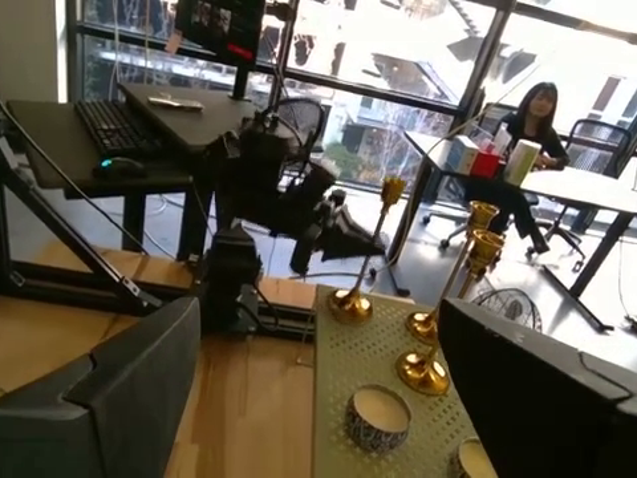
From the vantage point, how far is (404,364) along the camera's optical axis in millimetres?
528

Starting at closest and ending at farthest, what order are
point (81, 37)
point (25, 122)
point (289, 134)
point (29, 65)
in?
1. point (289, 134)
2. point (25, 122)
3. point (29, 65)
4. point (81, 37)

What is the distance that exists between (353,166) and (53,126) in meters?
3.063

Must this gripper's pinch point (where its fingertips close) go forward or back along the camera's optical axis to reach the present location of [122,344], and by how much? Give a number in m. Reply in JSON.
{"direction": "back", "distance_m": 0.035}

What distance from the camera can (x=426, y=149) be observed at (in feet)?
8.708

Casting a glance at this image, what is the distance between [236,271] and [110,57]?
11.448 feet

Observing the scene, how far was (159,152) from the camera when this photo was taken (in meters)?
1.124

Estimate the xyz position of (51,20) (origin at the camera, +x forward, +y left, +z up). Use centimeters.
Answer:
(296.8, 194.9, 159.1)

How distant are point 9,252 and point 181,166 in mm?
542

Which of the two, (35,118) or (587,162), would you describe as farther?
(587,162)

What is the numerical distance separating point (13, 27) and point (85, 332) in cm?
338.1

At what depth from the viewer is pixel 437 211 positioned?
378.2 centimetres

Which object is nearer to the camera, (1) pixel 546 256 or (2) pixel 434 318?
(2) pixel 434 318

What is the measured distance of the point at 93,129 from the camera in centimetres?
116.1

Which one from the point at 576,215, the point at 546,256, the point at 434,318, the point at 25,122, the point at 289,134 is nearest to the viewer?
the point at 289,134

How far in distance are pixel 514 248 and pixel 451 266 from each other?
0.891 meters

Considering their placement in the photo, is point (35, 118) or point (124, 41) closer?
point (35, 118)

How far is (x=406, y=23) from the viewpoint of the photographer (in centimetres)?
356.8

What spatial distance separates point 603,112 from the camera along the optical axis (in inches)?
155.91

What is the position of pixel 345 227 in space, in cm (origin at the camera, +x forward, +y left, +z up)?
(55.0, -3.3, 1.4)

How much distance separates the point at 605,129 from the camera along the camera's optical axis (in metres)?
4.013

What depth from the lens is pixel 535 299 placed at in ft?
10.169

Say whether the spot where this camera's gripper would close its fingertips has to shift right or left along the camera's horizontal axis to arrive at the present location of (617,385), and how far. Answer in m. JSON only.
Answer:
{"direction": "right", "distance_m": 0.042}

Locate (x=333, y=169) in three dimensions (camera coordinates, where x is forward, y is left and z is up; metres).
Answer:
(0.540, -0.018, 0.087)

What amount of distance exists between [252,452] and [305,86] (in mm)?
3542

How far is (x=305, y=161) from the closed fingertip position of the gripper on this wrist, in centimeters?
45.1

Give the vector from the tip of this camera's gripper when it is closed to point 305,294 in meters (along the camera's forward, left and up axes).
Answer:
(0.768, 0.030, -0.093)
